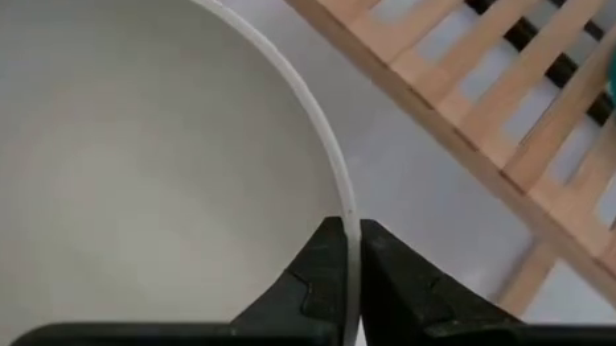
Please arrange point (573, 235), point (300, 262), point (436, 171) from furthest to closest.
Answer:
point (436, 171) > point (573, 235) > point (300, 262)

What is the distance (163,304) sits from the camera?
154 mm

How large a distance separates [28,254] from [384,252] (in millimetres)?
137

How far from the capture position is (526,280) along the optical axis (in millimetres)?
351

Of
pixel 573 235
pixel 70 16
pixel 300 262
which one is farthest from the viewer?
pixel 573 235

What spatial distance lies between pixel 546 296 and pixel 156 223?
1.092 feet

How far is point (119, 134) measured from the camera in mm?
153

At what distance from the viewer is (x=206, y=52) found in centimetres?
13.2

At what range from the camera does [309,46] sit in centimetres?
39.5

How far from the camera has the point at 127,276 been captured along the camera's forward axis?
0.158 metres

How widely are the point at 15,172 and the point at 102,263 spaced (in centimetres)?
4.4

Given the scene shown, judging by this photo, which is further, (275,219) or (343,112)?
(343,112)

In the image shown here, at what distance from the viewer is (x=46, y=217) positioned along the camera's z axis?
0.156m

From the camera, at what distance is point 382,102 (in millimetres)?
392

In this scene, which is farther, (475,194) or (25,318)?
(475,194)

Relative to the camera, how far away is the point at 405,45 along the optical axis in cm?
19.3

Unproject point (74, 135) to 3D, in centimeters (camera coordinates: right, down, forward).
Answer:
(-8.3, -1.3, 15.2)

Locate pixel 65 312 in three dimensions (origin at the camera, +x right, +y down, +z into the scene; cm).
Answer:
(-8.7, 5.0, 15.5)

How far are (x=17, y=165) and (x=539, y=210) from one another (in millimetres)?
206

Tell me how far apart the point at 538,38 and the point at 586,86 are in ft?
0.108

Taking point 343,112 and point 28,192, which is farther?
point 343,112

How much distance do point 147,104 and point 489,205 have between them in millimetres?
319

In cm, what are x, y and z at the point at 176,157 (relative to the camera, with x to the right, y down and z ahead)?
(-4.7, -0.5, 15.4)
